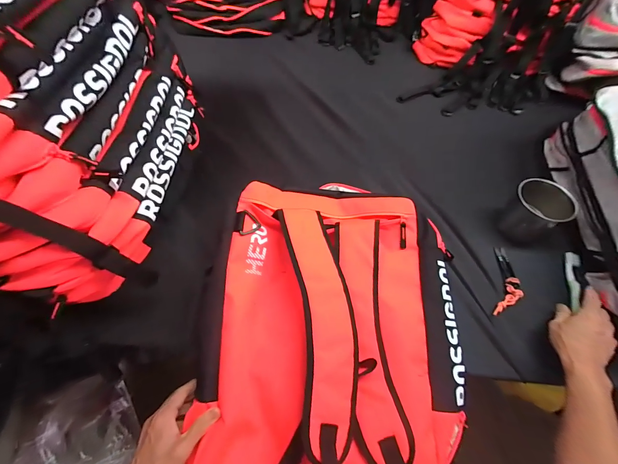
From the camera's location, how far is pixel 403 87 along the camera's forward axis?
33.17 inches

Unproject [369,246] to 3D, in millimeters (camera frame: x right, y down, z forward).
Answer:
(108, 26, 503)

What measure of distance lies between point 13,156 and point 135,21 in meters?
0.276

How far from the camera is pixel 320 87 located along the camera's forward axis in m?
0.890

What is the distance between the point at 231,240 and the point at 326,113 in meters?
0.506

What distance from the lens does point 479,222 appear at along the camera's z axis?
631 millimetres

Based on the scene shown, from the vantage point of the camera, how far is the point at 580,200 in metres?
0.606

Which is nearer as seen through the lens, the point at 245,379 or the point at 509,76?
the point at 245,379

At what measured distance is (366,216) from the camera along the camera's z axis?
55.7 cm

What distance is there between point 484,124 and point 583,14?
0.378m

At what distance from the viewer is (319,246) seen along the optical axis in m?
0.479

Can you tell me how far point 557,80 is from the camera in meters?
0.843

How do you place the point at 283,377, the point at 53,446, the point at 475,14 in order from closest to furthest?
the point at 283,377 < the point at 53,446 < the point at 475,14

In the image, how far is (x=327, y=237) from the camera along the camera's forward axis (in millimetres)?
497

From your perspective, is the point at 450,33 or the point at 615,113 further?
the point at 450,33

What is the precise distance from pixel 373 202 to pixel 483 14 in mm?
653

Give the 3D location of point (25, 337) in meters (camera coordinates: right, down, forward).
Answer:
(-0.361, 0.134, 0.360)

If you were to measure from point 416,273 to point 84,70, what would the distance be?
57.1cm

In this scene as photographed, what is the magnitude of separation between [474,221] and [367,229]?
0.291 m

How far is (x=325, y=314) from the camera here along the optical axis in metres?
0.426

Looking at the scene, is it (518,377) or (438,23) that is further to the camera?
(438,23)

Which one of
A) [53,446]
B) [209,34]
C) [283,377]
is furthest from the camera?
[209,34]

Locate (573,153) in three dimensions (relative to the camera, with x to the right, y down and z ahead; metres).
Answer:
(0.608, -0.180, 0.650)
